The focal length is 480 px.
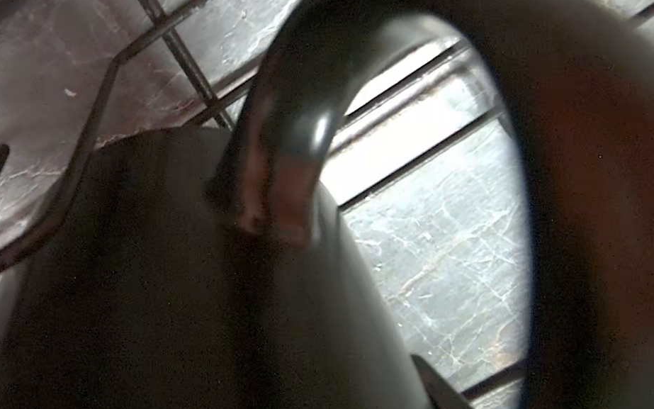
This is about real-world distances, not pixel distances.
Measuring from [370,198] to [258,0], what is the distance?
8.4 cm

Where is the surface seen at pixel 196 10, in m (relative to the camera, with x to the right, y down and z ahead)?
(-0.038, -0.053, 0.132)

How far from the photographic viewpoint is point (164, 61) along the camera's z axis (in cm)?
13.6

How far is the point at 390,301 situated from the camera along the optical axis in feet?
0.73

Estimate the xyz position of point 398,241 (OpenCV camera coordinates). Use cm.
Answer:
(2.5, 1.2, 20.8)

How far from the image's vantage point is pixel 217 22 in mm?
136

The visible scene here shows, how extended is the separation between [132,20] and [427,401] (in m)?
0.11

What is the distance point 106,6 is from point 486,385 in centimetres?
23.6

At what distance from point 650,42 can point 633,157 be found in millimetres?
11

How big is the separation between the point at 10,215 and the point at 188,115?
0.224 ft

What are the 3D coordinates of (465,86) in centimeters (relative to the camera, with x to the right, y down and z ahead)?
(4.5, -3.9, 18.2)

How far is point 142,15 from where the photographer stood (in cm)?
12.6

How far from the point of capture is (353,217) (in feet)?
0.64

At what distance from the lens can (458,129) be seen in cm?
19.0

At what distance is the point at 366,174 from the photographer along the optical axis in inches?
7.35

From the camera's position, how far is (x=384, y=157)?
185mm

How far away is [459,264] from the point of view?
8.88 inches
